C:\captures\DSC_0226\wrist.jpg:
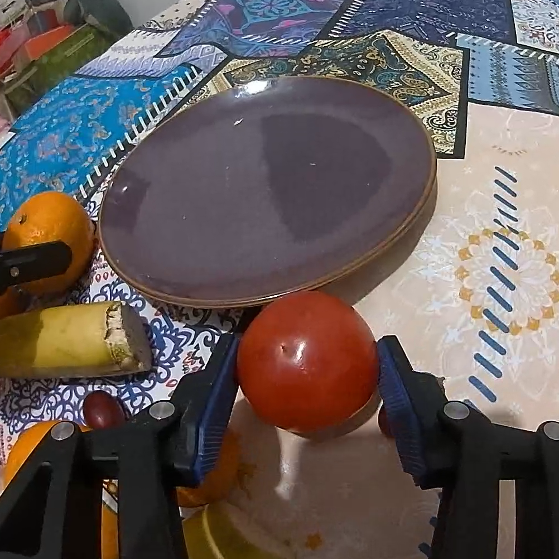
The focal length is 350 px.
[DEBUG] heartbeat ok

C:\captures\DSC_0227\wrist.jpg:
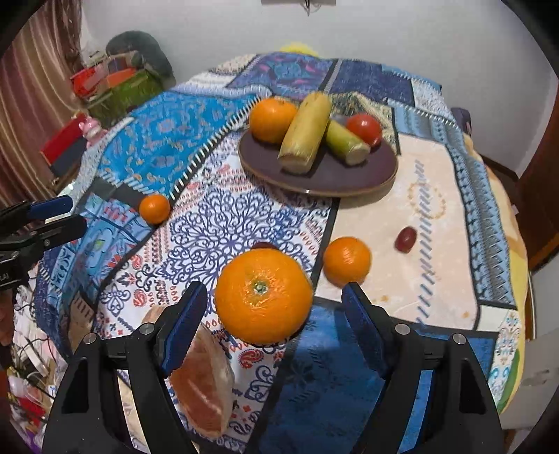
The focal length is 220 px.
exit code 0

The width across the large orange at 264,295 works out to 6 centimetres.
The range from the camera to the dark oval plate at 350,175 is 22 centimetres.
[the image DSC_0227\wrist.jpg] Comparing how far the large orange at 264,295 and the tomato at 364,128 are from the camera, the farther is the tomato.
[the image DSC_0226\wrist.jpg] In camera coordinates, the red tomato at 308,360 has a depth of 10 centimetres.
